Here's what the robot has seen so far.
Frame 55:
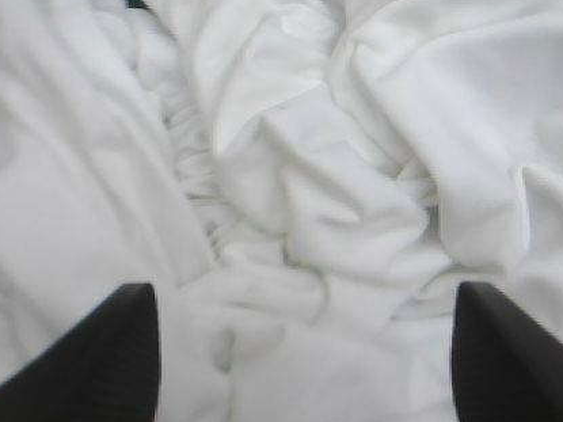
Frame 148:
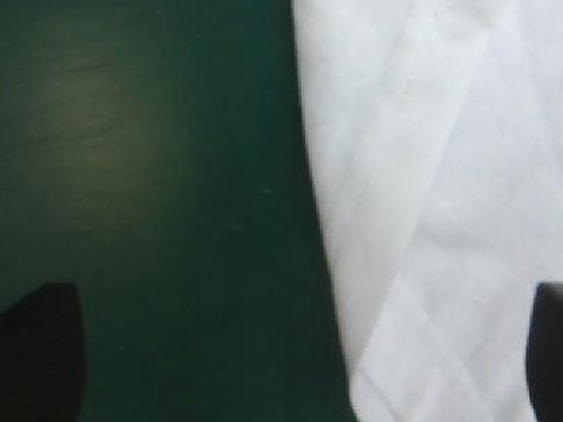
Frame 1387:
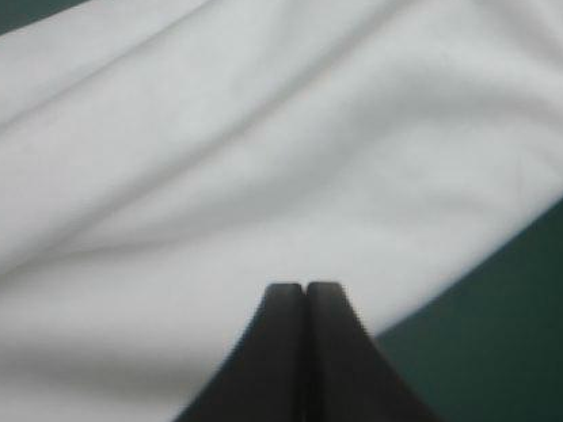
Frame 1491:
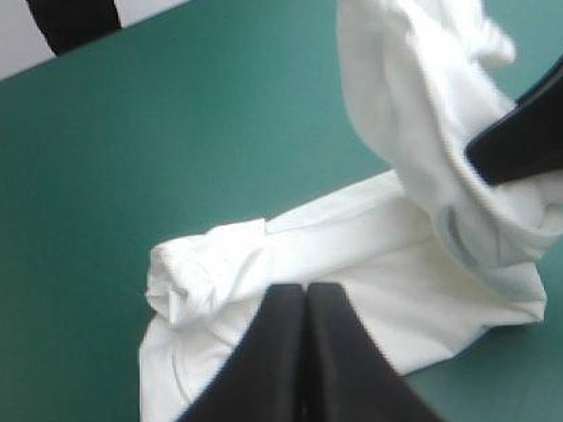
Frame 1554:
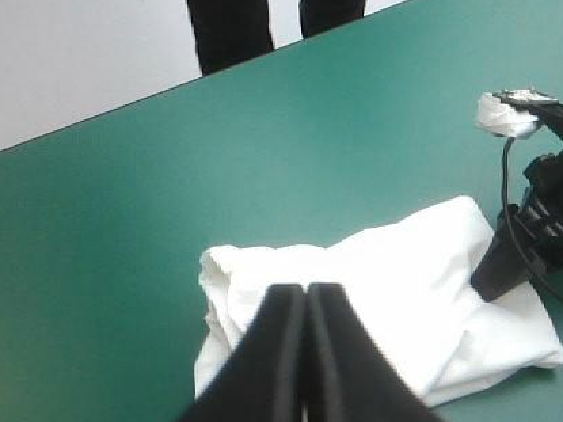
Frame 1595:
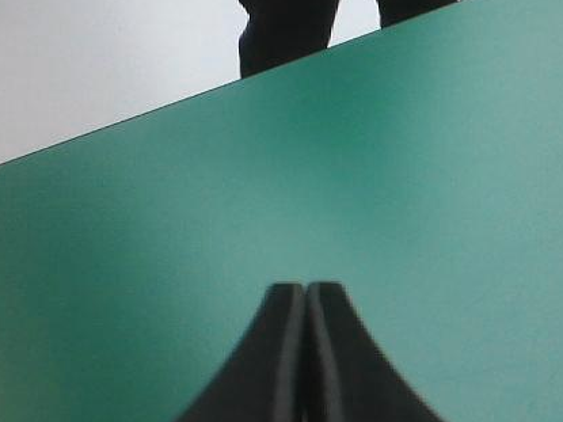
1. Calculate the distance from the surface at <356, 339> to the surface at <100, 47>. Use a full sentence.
The distance separating the surface at <356, 339> and the surface at <100, 47> is roughly 205.2 centimeters.
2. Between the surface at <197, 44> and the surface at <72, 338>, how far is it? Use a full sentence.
In the real scene, the surface at <72, 338> and the surface at <197, 44> are separated by 149.3 centimeters, point to point.
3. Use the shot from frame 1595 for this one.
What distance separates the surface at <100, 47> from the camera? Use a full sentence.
Seen from the camera, the surface at <100, 47> lies at a depth of 200.5 centimeters.
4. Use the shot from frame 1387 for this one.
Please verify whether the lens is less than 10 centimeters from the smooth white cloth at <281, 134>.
No.
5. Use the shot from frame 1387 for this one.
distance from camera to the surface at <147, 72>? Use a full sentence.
The estimated depth of the surface at <147, 72> from the camera is 22.9 centimeters.
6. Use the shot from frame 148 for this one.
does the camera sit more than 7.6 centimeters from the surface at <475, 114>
Yes.
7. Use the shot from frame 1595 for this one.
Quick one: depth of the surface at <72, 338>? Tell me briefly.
The surface at <72, 338> sits 58.6 centimeters from the camera.
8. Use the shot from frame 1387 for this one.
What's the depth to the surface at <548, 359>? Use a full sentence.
The camera's distance to the surface at <548, 359> comes out to 24.6 centimeters.
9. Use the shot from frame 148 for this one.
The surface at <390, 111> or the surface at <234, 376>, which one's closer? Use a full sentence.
Of the surface at <390, 111> and the surface at <234, 376>, the one nearer the lens is the surface at <390, 111>.
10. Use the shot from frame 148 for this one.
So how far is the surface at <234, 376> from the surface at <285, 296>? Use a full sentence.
In the real scene, the surface at <234, 376> and the surface at <285, 296> are separated by 2.9 centimeters, point to point.
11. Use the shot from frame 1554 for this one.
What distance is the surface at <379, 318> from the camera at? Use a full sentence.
Along the camera's viewing axis, the surface at <379, 318> is 53.1 centimeters out.
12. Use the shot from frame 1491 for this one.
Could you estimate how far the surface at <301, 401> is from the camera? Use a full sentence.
From where the picture was taken, the surface at <301, 401> is about 9.6 centimeters away.
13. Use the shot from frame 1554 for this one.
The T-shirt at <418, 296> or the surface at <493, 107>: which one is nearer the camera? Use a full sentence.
The nearer to the camera, of the T-shirt at <418, 296> and the surface at <493, 107>, is the surface at <493, 107>.
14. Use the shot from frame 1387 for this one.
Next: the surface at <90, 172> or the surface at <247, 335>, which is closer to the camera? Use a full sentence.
When the surface at <90, 172> and the surface at <247, 335> are compared by distance to the camera, the closer is the surface at <247, 335>.
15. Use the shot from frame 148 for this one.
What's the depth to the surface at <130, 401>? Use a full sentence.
Along the camera's viewing axis, the surface at <130, 401> is 20.8 centimeters out.
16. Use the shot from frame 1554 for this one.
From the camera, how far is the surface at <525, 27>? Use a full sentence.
The camera sees the surface at <525, 27> at a depth of 66.8 centimeters.
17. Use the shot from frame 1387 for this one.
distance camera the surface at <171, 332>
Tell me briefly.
The depth of the surface at <171, 332> is 21.6 centimeters.
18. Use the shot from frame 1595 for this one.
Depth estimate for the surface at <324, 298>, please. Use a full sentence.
Looking through the camera, the surface at <324, 298> is about 11.0 centimeters away.
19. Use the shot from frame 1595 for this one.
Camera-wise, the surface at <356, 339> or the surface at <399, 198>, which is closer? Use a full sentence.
Comparing how far the surface at <356, 339> and the surface at <399, 198> are from the camera, the nearer is the surface at <356, 339>.
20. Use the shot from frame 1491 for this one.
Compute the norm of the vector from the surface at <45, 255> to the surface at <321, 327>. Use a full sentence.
The distance separating the surface at <45, 255> and the surface at <321, 327> is roughly 48.2 centimeters.
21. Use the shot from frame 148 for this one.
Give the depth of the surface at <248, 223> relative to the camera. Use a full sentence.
The range from the camera to the surface at <248, 223> is 18.6 centimeters.
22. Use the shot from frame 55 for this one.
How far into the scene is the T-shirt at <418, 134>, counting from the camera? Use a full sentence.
As far as I can tell, the T-shirt at <418, 134> is 19.9 centimeters from the camera.
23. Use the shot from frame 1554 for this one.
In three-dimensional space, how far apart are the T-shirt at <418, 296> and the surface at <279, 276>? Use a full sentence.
The distance of the T-shirt at <418, 296> from the surface at <279, 276> is about 11.2 centimeters.
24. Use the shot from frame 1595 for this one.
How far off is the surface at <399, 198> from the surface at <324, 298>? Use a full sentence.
Going straight from the surface at <324, 298> to the surface at <399, 198> covers 52.0 centimeters.
